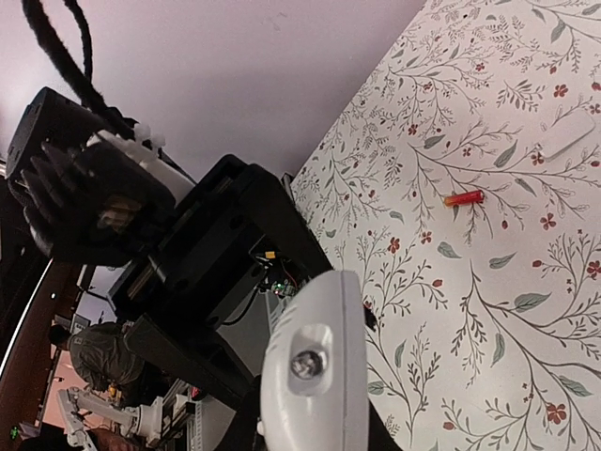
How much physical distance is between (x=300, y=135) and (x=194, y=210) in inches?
22.36

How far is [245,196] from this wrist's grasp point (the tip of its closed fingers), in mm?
83

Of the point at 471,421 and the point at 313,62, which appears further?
the point at 313,62

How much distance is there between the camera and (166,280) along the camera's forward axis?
132mm

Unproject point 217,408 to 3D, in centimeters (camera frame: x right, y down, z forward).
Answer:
(-17.3, 37.6, 56.7)

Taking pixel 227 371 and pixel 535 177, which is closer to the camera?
pixel 227 371

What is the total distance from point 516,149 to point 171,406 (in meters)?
0.987

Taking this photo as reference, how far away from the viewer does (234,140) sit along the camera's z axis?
0.668m

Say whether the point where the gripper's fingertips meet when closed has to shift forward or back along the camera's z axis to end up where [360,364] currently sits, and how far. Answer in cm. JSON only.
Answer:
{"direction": "back", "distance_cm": 4.5}

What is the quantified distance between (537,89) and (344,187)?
0.316 metres

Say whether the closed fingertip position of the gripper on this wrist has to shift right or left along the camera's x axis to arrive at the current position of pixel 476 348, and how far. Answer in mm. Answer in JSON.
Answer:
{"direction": "right", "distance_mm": 141}

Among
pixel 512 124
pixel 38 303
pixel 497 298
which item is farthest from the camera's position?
pixel 38 303

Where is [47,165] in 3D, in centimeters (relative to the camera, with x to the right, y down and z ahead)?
(-6.6, -1.5, 6.4)

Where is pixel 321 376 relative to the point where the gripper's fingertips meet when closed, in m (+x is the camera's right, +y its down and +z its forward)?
(0.002, -0.029, -0.047)

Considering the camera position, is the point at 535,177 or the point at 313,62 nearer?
the point at 535,177

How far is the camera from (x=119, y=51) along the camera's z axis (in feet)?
1.655

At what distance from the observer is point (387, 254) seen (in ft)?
1.178

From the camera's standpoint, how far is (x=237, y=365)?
0.155m

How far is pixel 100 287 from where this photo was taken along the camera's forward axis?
3482mm

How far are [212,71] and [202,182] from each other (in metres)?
0.523

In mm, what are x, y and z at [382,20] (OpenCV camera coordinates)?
(163, -412, 544)

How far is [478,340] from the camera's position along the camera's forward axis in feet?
0.734

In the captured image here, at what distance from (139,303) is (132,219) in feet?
0.221

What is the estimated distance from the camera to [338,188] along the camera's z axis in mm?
512

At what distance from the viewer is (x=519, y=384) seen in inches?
6.97

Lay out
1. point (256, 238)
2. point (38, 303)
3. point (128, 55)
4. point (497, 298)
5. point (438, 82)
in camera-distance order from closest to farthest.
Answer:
point (256, 238) < point (497, 298) < point (438, 82) < point (128, 55) < point (38, 303)

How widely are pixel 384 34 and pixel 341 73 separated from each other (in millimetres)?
126
